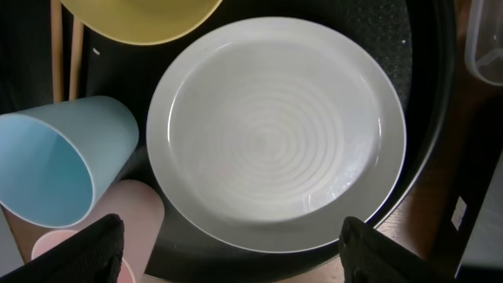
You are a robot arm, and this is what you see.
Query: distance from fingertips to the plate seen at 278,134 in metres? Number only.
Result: 0.13
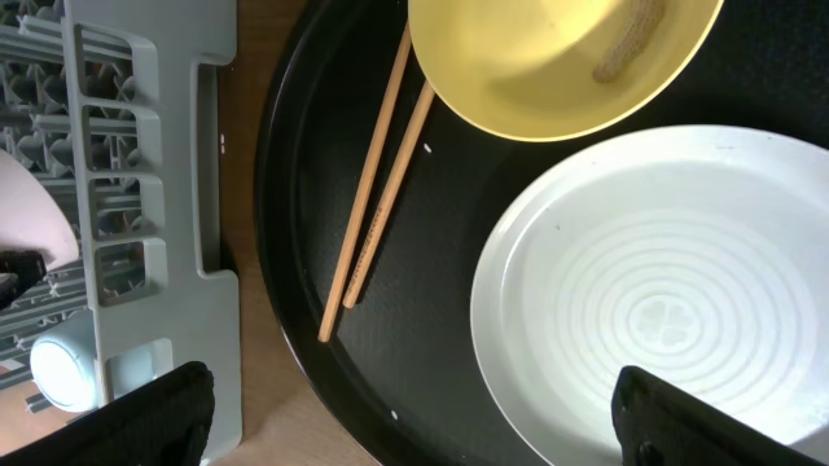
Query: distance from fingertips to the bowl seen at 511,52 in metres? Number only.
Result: 0.18
